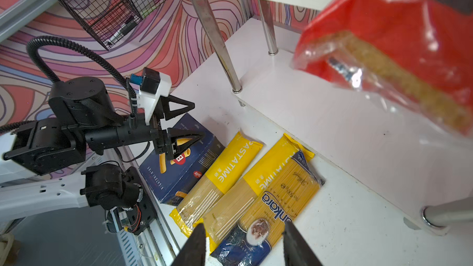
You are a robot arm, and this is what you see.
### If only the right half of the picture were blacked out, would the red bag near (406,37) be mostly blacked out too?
yes

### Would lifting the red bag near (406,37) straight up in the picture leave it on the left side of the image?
no

